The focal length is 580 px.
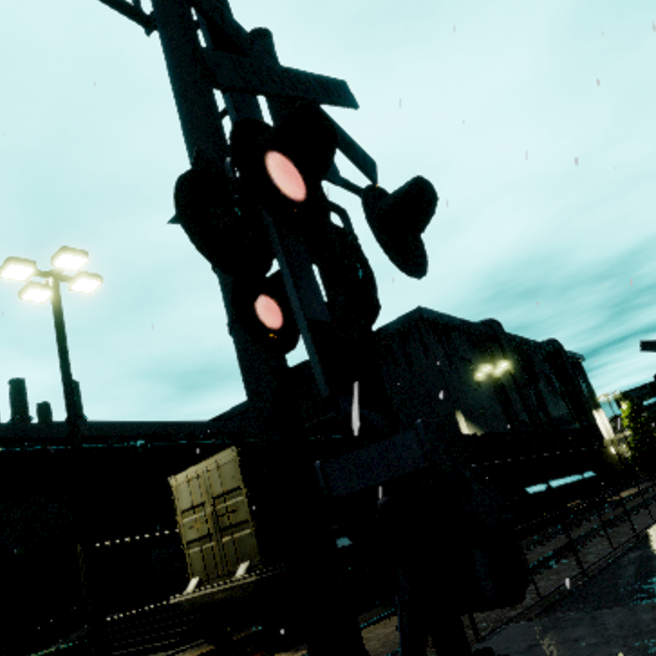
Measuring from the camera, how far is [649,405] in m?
71.0

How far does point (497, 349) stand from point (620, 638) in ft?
162

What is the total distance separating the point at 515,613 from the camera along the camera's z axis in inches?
316

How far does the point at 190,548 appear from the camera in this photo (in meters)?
13.2

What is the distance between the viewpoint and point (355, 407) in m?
1.93

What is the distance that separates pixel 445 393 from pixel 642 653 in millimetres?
35610

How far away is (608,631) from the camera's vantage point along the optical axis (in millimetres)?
5828

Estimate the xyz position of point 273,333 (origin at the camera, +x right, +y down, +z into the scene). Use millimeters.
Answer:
(-428, 54, 4411)

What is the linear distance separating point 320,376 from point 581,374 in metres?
76.6

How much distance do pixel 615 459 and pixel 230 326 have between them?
72.9m

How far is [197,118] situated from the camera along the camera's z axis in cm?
597

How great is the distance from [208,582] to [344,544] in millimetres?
3238

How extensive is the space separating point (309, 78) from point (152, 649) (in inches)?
753

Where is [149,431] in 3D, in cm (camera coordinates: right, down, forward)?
(-994, 575, 3131)

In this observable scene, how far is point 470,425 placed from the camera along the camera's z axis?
4156 centimetres

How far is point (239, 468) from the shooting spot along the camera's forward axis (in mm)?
12428

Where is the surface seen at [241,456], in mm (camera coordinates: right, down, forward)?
(-1937, 2845, 12510)

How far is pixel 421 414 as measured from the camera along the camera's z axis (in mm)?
41441
